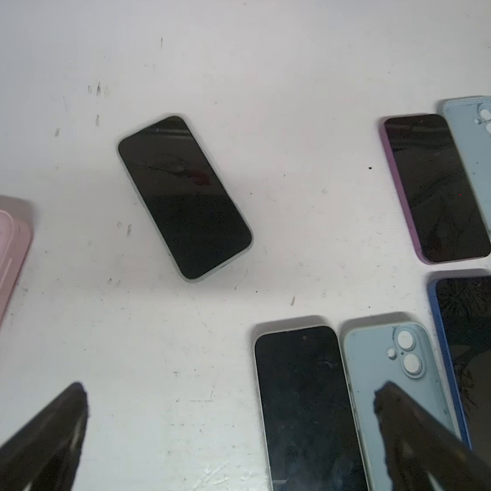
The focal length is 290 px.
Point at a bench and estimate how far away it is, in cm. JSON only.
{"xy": [220, 42], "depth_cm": 34.2}
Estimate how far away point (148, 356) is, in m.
0.238
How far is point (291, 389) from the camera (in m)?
0.228
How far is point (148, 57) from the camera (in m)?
0.330
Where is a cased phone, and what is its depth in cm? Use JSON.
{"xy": [183, 197], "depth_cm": 27.0}
